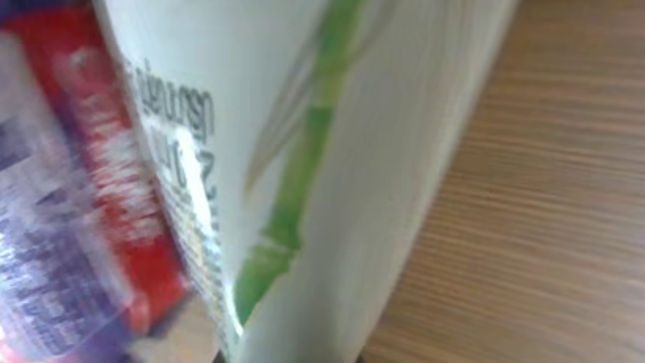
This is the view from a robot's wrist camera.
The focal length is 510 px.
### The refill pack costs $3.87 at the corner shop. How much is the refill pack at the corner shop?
$3.87

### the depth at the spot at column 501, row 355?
about 12.5 cm

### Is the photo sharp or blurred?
The photo is blurred.

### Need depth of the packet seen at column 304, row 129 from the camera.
about 7.9 cm

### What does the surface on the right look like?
Brown wood grain

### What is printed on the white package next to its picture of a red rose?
There's no red rose; the picture is a green stalk.

